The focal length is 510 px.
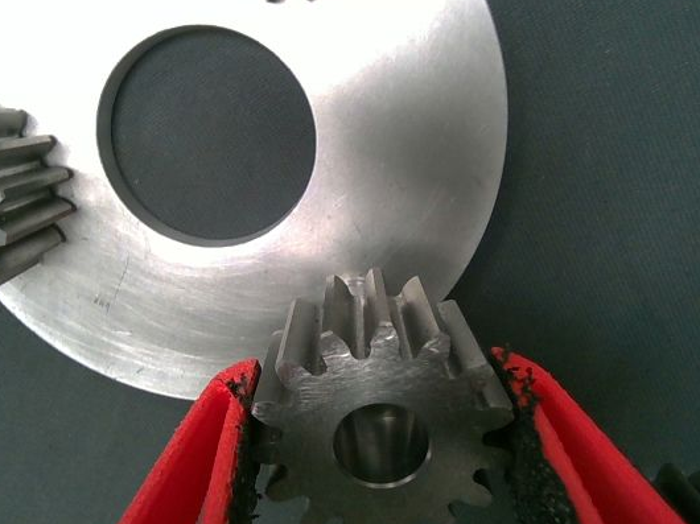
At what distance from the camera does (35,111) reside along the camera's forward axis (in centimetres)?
10.9

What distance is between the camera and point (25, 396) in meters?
0.142

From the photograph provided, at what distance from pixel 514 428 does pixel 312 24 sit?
8.8 cm

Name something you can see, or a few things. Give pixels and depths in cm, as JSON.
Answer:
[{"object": "smaller gear", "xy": [382, 434], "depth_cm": 8.7}]

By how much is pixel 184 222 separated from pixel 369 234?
0.152ft

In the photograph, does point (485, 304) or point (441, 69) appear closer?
point (441, 69)

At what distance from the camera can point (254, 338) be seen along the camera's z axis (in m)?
0.129

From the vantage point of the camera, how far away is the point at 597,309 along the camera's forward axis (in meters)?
0.139

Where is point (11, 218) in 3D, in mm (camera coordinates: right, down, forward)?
(-67, -9, 97)

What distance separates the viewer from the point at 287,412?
79mm

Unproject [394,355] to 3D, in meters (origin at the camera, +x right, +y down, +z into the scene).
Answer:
(0.007, 0.014, 0.077)

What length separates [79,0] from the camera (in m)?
0.102

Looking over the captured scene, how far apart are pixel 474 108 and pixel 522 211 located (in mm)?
31

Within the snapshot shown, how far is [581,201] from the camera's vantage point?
129mm

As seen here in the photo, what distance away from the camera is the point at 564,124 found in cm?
12.3

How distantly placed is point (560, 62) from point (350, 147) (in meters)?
0.054

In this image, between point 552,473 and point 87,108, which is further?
point 87,108

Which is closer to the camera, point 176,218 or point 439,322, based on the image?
point 439,322
